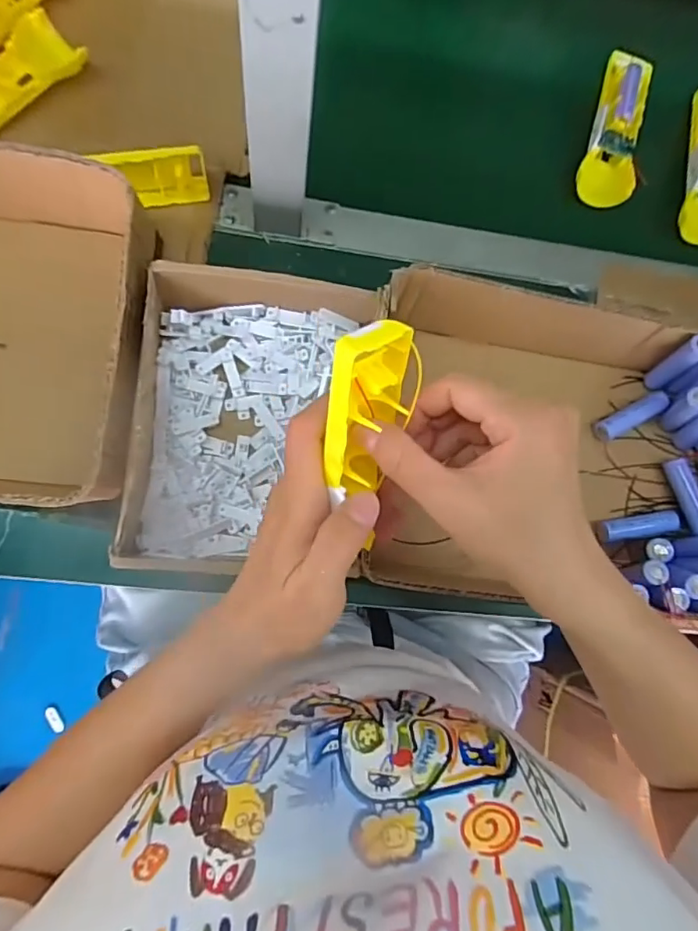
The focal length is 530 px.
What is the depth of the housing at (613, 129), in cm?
49.9
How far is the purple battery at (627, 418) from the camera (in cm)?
46.4
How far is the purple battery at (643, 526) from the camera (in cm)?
45.3
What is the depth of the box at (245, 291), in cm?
39.7
